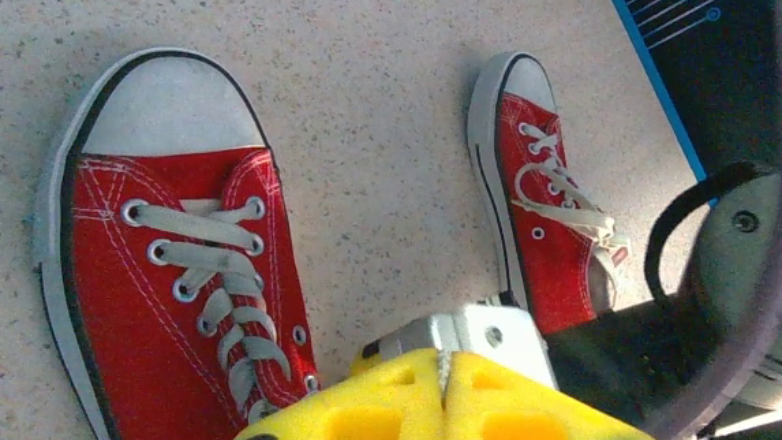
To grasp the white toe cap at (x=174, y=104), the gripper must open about 5.3cm.
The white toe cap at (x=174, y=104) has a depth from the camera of 20.2cm.
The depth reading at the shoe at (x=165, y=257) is 19.0cm.
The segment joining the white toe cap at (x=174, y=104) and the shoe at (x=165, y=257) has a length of 5.8cm.
